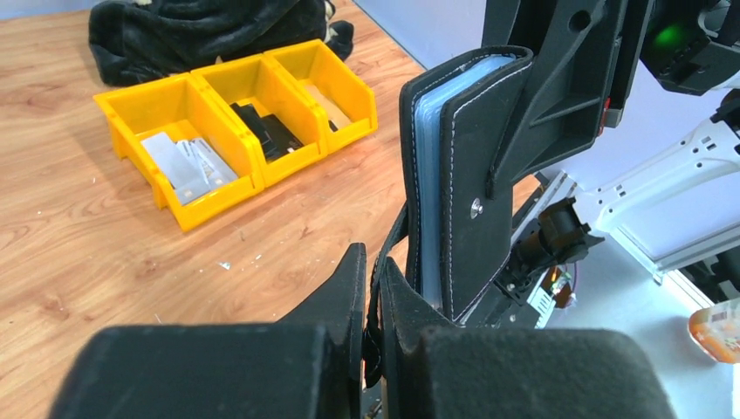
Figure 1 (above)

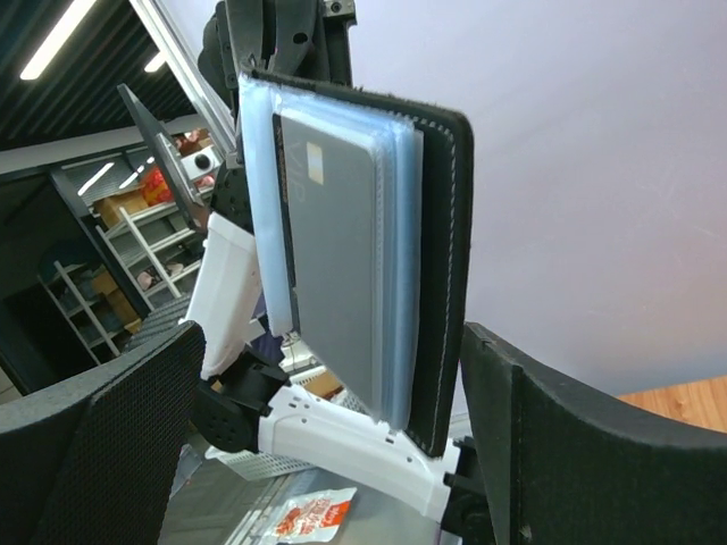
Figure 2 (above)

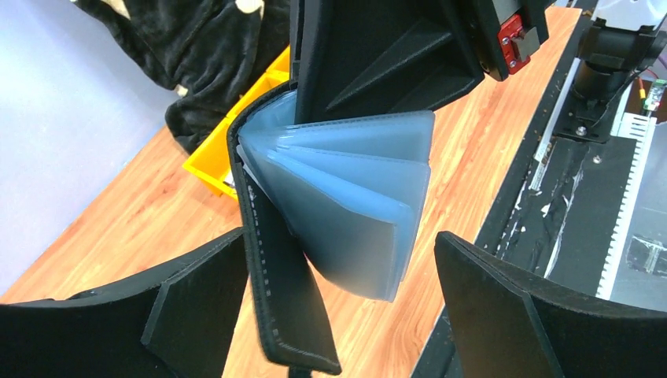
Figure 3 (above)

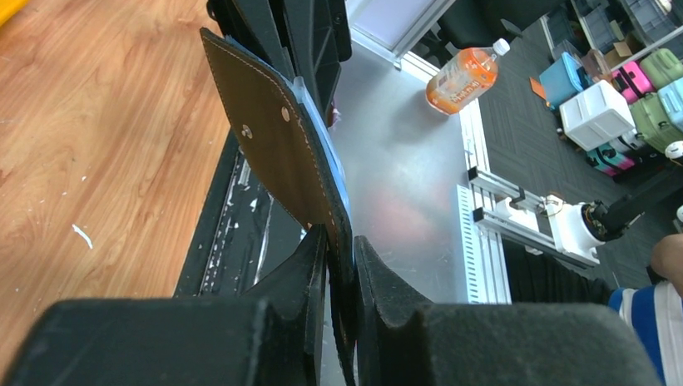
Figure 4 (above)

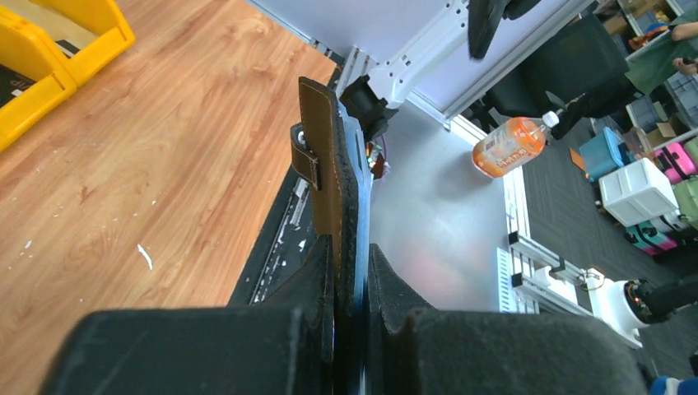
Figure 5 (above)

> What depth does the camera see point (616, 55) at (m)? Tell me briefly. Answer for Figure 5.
That's 2.100 metres.
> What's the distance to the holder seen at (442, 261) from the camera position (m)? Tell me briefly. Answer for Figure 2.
Maybe 0.114 metres.
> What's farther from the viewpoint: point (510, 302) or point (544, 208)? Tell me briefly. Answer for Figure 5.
The more distant is point (544, 208).
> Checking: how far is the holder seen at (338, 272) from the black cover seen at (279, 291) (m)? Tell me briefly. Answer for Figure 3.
Just about 0.036 metres.
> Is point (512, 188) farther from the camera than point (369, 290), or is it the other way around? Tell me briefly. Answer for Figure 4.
Looks like point (512, 188).
